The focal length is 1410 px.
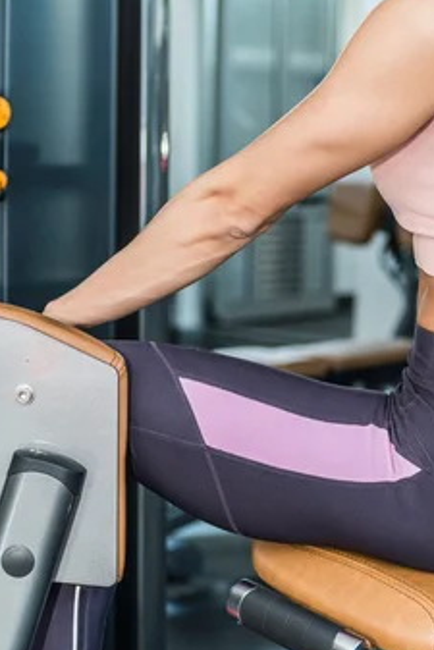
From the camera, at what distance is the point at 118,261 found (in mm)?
1393

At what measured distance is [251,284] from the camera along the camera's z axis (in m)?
7.79

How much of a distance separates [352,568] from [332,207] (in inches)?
148

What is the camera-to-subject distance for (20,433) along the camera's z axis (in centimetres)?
138

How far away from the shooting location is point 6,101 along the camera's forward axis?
205 centimetres

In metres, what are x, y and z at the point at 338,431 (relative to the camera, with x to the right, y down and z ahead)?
(0.12, 0.10, 1.35)

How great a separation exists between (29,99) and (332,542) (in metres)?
0.98

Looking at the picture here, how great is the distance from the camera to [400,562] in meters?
1.36

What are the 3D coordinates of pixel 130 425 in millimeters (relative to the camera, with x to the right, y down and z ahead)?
(-84, 97, 1371)

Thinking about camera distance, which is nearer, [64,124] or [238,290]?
[64,124]

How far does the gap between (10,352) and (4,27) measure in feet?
2.71

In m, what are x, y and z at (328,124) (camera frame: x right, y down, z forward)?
(0.10, -0.18, 1.28)

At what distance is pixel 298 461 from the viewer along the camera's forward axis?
1342mm

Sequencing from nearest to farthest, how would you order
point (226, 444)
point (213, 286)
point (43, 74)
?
point (226, 444) < point (43, 74) < point (213, 286)

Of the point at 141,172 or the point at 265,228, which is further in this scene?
the point at 141,172

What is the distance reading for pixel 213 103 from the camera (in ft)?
24.7

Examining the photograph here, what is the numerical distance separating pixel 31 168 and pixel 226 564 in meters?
1.70

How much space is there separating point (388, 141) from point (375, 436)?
0.28 metres

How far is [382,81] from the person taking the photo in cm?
125

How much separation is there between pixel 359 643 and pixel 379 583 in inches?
2.3

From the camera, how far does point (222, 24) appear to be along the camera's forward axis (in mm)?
7487

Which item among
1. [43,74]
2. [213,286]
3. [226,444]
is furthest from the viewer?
[213,286]

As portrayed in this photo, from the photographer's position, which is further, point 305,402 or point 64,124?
point 64,124
